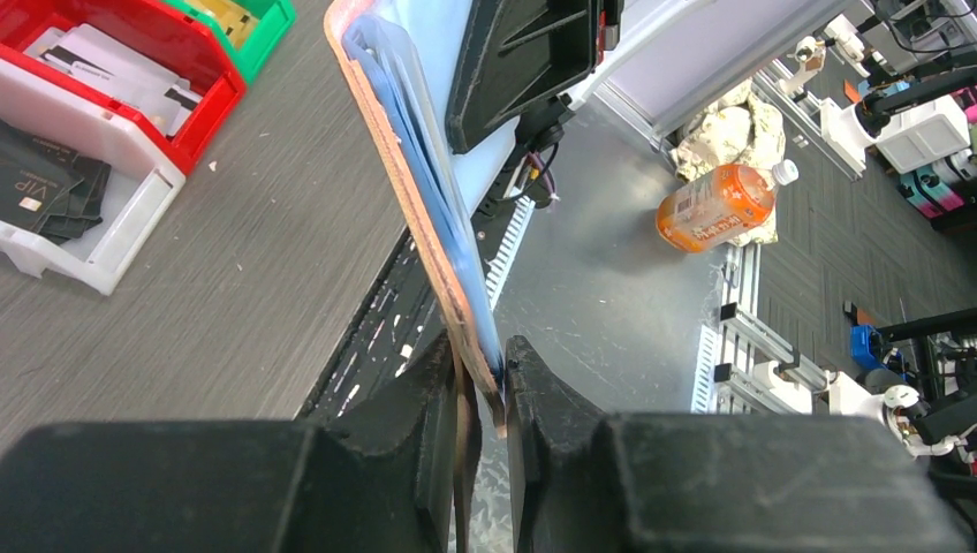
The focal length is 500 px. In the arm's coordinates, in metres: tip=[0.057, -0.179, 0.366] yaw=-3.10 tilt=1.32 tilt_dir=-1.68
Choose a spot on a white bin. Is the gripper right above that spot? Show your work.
White bin: pixel (42, 108)
Going straight down, the gripper lands at: (284, 440)
Offset right in the image ≈ -0.220 m
Offset up in the image ≈ 0.225 m
Image right, in the arm's axes = (cos(yaw), sin(yaw)) = (cos(-3.10), sin(-3.10)) = (-0.999, -0.042)
Image up, in the arm's axes = (-sin(yaw), cos(yaw)) = (0.042, -0.999)
Move = offset right * image right + offset up * image up = -0.220 * (-0.999, -0.042) + 0.225 * (0.042, -0.999) = (0.229, -0.216) m
Goal = tip + move = (0.057, -0.179) + (0.229, -0.216) = (0.286, -0.395) m
Distance to move = sqrt(0.229^2 + (-0.216)^2) = 0.315 m
Lined up (within 0.02 m)? 0.315 >= 0.02, so no
